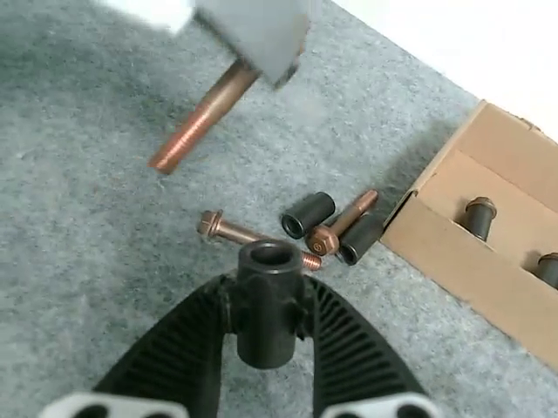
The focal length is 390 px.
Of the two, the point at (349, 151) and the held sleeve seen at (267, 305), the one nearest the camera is the held sleeve seen at (267, 305).
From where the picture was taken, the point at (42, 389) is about 15.9 centimeters away.
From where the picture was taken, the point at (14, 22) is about 31.3 centimeters away.
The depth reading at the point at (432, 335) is 22.7 centimeters.
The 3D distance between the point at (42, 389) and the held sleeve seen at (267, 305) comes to 11.6 centimeters.
